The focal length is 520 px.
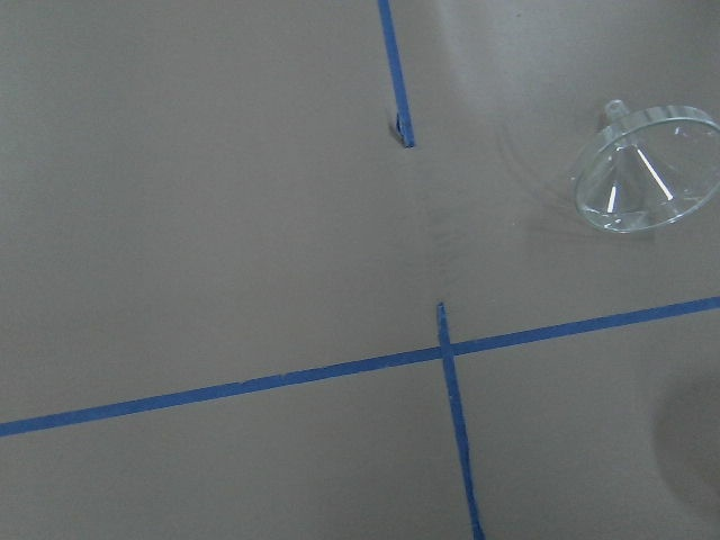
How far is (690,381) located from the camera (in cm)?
42.5

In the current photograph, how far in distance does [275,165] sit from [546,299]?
0.817ft

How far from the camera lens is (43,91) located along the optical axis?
0.43 m

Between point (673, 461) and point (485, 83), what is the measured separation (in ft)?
1.14

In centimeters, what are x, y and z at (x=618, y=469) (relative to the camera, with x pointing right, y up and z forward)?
(20.3, -15.5, 41.1)

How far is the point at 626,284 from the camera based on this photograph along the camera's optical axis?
0.43 m

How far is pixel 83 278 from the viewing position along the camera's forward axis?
41.2cm

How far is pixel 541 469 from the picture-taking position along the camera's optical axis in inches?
16.09

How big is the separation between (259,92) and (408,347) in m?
0.25

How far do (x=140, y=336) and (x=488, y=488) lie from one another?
0.29 metres

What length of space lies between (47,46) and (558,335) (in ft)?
1.60

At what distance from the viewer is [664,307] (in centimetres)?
43.3

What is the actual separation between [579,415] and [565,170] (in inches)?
8.02

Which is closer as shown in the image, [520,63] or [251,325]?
[251,325]

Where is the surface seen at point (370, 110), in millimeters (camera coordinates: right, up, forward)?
(9, 138, 446)

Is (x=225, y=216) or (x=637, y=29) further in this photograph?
(x=637, y=29)

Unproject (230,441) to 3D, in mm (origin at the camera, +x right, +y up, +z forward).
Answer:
(-100, -129, 400)

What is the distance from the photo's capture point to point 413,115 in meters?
0.45

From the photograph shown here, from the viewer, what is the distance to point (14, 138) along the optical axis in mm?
425

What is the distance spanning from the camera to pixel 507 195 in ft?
1.45

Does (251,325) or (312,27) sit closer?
(251,325)
